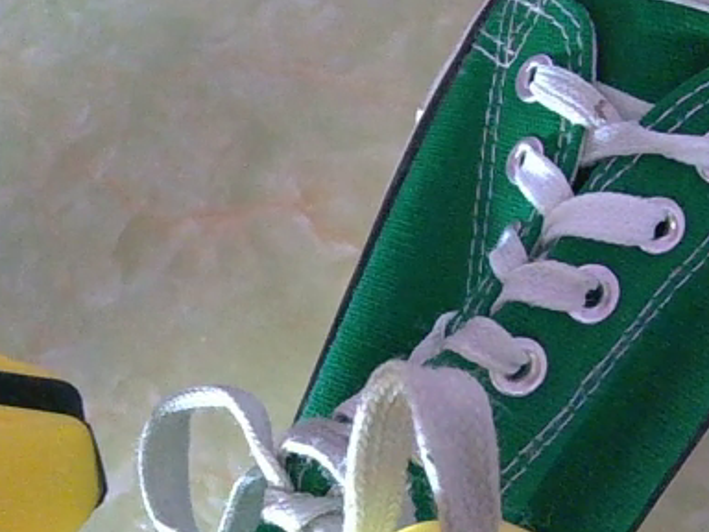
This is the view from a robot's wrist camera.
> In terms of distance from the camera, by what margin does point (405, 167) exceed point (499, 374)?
44 mm
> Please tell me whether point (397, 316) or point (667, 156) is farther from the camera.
point (397, 316)
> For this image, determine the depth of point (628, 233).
112 mm
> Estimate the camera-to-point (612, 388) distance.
117 mm
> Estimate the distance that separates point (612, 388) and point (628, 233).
26 mm
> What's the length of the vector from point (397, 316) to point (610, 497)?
53 mm
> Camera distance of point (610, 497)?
117 mm
